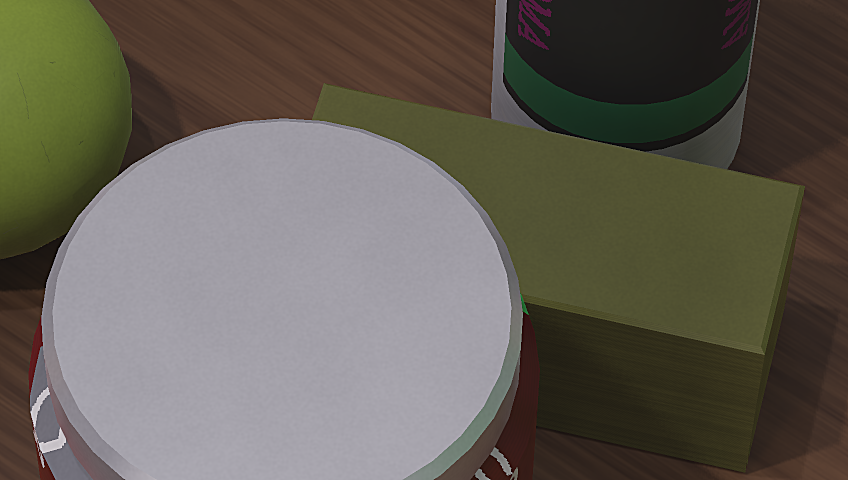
Query: Estimate depth: the spot at pixel (725, 138). Use inches. Leave out the unit.
Result: 31.0
Query: Estimate the distance that separates the spot at pixel (441, 152) and the spot at pixel (243, 304). Use inches. Leave out the unit.
Result: 4.7
Query: From this vantage point, how far off is the spot at pixel (297, 295)? Use inches. Leave out the unit.
Result: 25.2
Query: Let me know the depth of the spot at pixel (371, 365). Use inches. Leave out the unit.
Result: 24.9
